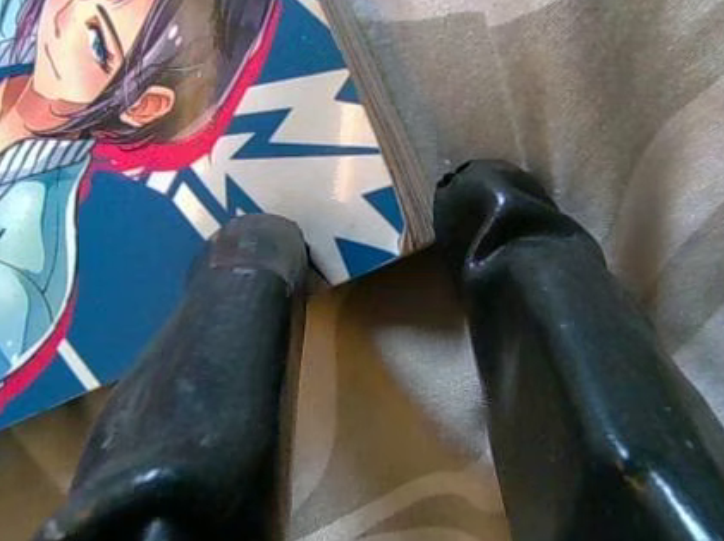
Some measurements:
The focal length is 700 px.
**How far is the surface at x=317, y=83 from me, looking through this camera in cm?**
9.9

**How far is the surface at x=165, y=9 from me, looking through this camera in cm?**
11.1

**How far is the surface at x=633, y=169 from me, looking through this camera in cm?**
8.9

